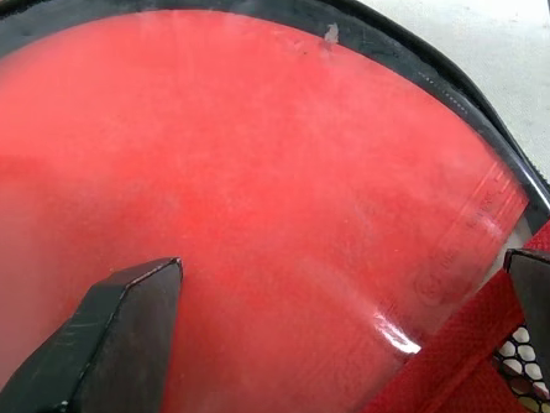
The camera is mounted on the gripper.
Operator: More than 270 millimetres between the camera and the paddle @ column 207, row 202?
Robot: No.
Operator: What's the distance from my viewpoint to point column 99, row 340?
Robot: Approximately 67 millimetres.
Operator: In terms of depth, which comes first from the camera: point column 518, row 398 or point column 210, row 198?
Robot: Point column 518, row 398.
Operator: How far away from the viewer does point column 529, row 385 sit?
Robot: Approximately 96 millimetres.
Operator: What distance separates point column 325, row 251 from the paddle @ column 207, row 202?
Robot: Approximately 31 millimetres.
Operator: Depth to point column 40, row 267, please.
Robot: Approximately 109 millimetres.
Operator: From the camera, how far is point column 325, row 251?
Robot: Approximately 114 millimetres.
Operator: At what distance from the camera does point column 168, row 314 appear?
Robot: Approximately 98 millimetres.
